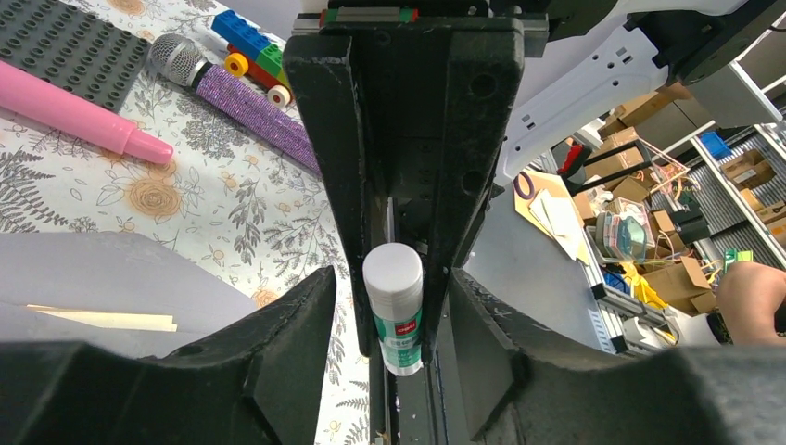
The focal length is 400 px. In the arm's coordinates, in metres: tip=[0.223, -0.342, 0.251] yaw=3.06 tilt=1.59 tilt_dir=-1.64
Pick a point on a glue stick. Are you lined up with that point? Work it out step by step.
Glue stick: pixel (391, 263)
Spot straight below the gripper: (389, 276)
Gap right in the picture ≈ -0.007 m
Gap up in the picture ≈ -0.005 m, ignoring height (the point only appears above the landing spot because of the viewpoint)
Picture right, in the arm's axes = (cos(yaw), sin(yaw)) = (cos(3.06), sin(3.06)) = (-0.997, 0.082)
Picture up, in the arm's axes = (-sin(yaw), cos(yaw)) = (-0.082, -0.997)
Move = gap right × picture right + gap up × picture up = -0.007 × (-0.997, 0.082) + (-0.005) × (-0.082, -0.997) = (0.007, 0.004) m
Target = tip + move = (0.223, -0.342) + (0.007, 0.004) = (0.230, -0.338) m
Length of the move = √(0.007² + 0.004²) = 0.008 m
Lined up (within 0.02 m)? 0.008 < 0.02, so yes
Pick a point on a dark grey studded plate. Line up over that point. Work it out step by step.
Dark grey studded plate: pixel (64, 45)
Spot straight below the gripper: (389, 276)
Gap right in the picture ≈ -0.235 m
Gap up in the picture ≈ 0.298 m
Picture right, in the arm's axes = (cos(yaw), sin(yaw)) = (cos(3.06), sin(3.06)) = (-0.997, 0.082)
Picture up, in the arm's axes = (-sin(yaw), cos(yaw)) = (-0.082, -0.997)
Move = gap right × picture right + gap up × picture up = -0.235 × (-0.997, 0.082) + 0.298 × (-0.082, -0.997) = (0.210, -0.316) m
Target = tip + move = (0.223, -0.342) + (0.210, -0.316) = (0.433, -0.658) m
Length of the move = √(0.210² + (-0.316)²) = 0.379 m
Lined up already (within 0.02 m)? 0.379 ≥ 0.02, so no
